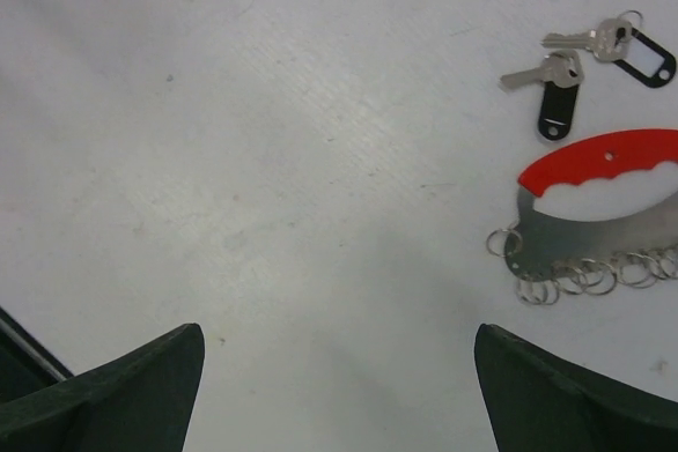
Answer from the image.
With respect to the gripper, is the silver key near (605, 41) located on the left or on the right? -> Right.
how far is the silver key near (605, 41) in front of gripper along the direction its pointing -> 21.7 centimetres.
